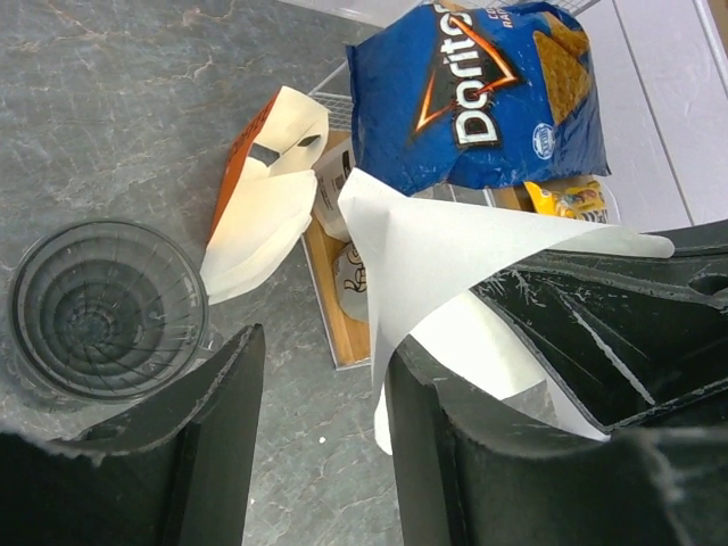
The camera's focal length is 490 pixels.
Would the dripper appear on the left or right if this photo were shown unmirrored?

left

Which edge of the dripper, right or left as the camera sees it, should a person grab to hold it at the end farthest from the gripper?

left

